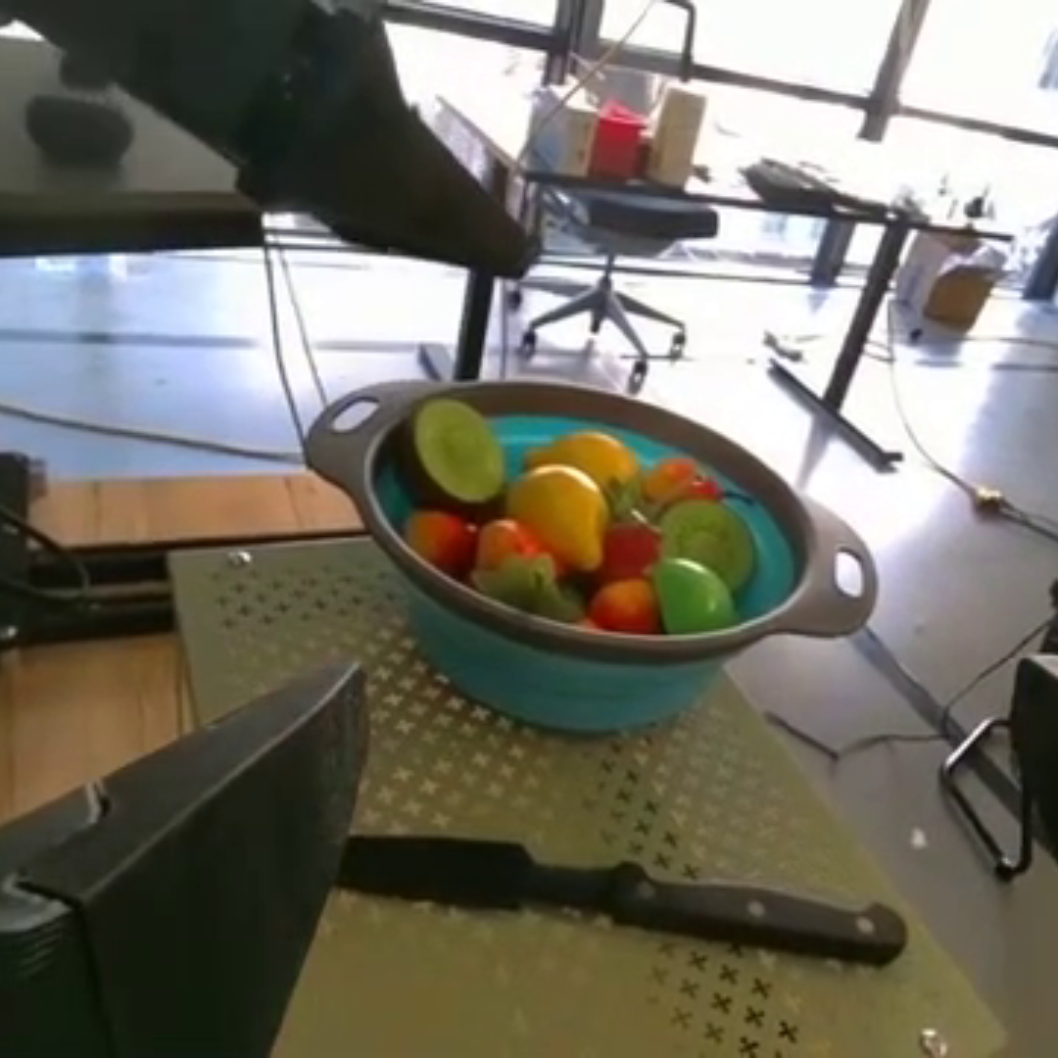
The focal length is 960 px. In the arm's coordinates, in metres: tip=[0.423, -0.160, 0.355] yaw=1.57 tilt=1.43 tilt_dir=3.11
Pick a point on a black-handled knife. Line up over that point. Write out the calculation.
Black-handled knife: pixel (630, 897)
Going straight down, the gripper lands: below the picture
Error right in the picture ≈ 0.031 m
Error up in the picture ≈ 0.135 m
Picture right, in the arm's axes = (cos(yaw), sin(yaw)) = (cos(1.57), sin(1.57)) = (0.001, 1.000)
Picture up, in the arm's axes = (-sin(yaw), cos(yaw)) = (-1.000, 0.001)
Move = error right × picture right + error up × picture up = 0.031 × (0.001, 1.000) + 0.135 × (-1.000, 0.001) = (-0.135, 0.031) m
Goal = tip + move = (0.423, -0.160) + (-0.135, 0.031) = (0.288, -0.129) m
Distance to move = √((-0.135)² + 0.031²) = 0.139 m
Lined up before the move (within 0.02 m)? 0.139 ≥ 0.02, so no
